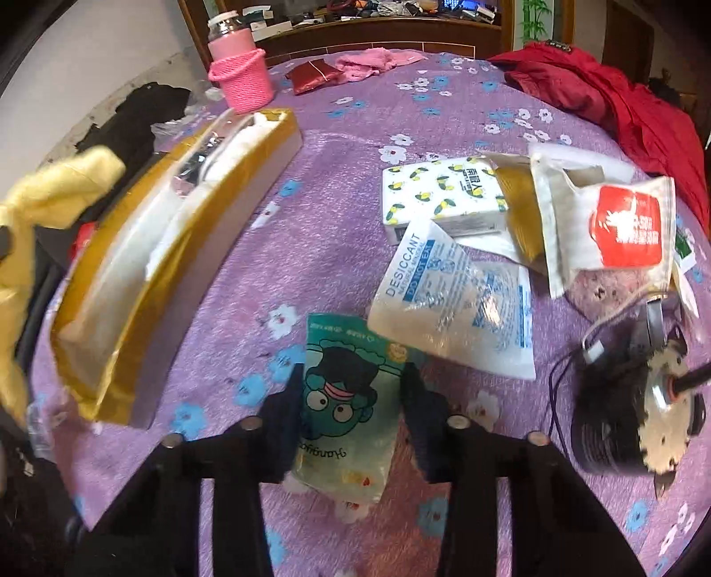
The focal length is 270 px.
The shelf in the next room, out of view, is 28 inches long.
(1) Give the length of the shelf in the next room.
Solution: 28 inches
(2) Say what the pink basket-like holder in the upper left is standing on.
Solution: It is standing on the table with the purple floral cloth.
(3) Which is more close to camera, the desiccant bag located at [449, 302] or the green cartoon packet located at [346, 427]?
Solution: green cartoon packet
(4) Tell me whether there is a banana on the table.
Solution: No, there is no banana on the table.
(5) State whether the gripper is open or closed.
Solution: It is open.
